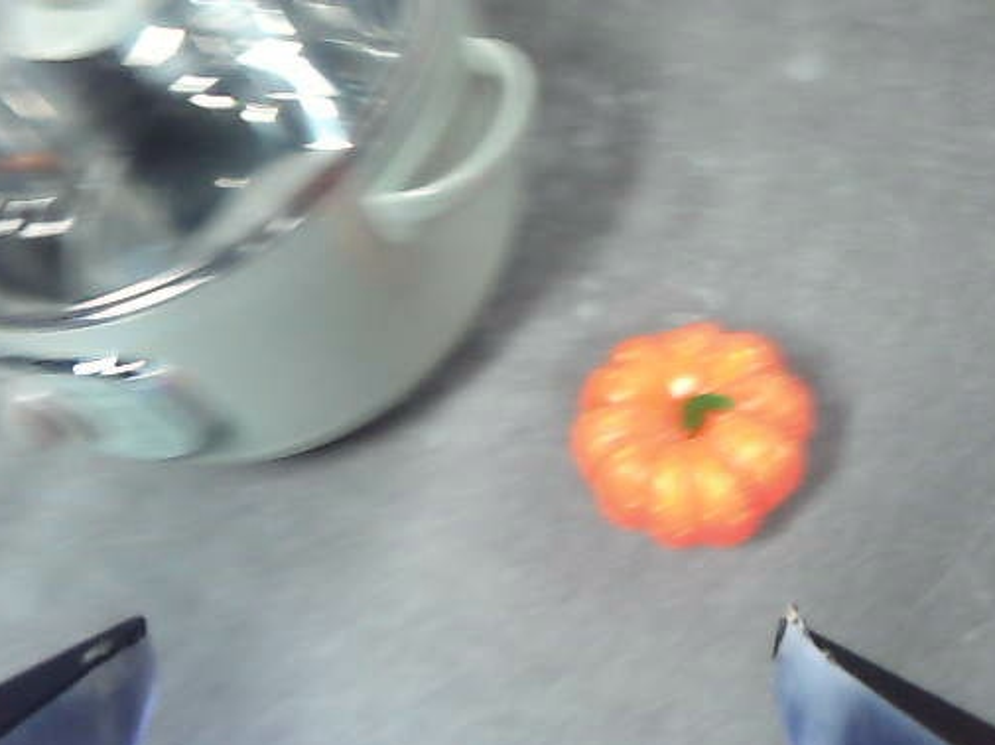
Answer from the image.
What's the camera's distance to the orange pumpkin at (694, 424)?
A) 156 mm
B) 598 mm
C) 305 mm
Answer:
C) 305 mm
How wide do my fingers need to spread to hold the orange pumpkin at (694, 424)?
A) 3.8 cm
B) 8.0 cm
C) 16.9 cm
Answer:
B) 8.0 cm
